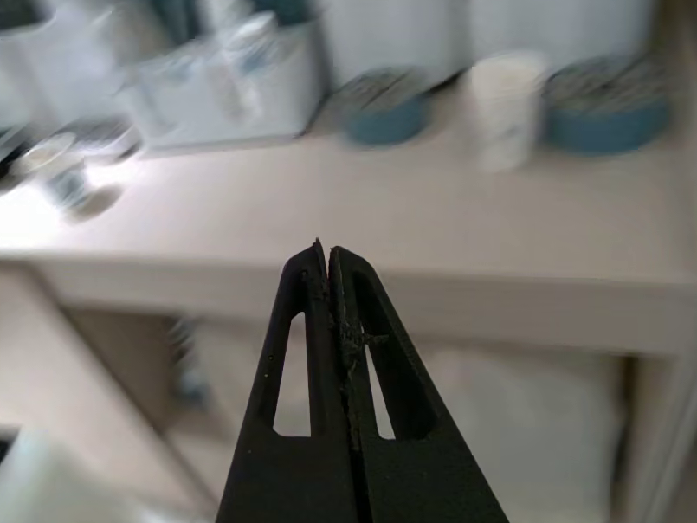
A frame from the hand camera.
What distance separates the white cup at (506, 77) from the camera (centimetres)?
57.0 centimetres
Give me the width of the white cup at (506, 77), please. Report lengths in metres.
0.076 metres
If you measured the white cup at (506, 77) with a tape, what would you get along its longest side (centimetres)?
12.1 centimetres
